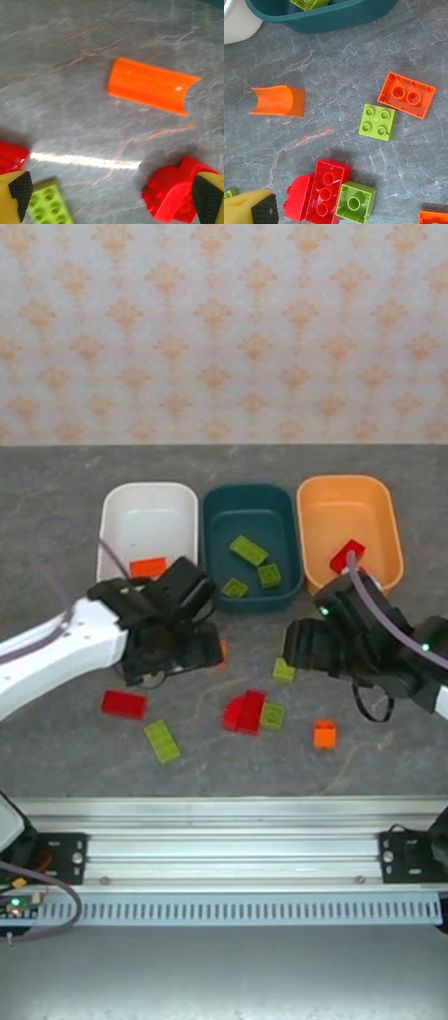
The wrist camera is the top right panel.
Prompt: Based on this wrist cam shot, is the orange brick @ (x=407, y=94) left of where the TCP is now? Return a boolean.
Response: False

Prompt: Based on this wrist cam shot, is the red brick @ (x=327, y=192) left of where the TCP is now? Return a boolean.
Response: True

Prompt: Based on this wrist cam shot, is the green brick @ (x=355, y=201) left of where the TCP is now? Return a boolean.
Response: True

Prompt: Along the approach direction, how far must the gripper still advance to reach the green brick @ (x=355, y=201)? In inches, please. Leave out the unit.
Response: 4.4

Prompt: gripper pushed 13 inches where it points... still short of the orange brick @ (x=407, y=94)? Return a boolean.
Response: False

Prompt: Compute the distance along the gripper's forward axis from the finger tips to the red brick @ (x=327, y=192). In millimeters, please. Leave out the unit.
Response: 121

